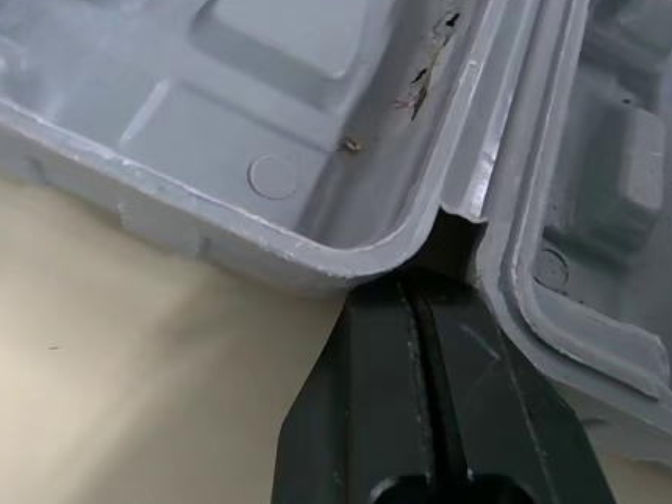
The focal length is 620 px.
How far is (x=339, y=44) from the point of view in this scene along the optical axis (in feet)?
0.356

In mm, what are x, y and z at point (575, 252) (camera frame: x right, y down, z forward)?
(43, 0, 108)

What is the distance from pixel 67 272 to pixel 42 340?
0.010 m

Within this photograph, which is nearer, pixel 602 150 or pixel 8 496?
pixel 8 496

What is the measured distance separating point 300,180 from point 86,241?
0.112 ft

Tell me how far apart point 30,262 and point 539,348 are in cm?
7.2

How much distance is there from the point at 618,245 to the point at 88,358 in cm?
8.9

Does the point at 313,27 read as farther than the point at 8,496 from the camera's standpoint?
Yes

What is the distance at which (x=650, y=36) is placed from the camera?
0.422 ft

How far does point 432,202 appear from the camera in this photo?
0.079 meters

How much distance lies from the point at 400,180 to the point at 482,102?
0.054ft

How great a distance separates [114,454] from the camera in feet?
0.281

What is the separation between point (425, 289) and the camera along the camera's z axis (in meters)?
0.077

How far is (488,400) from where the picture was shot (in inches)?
2.46

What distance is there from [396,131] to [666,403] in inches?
2.14

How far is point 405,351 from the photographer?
0.067 metres

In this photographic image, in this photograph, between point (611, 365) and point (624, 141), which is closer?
point (611, 365)

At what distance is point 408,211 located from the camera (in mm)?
79

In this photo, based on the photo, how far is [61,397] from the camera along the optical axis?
8.7 cm

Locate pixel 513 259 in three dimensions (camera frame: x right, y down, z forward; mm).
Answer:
(23, 1, 79)

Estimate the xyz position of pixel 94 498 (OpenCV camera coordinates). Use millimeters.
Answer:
(-32, 33, 83)
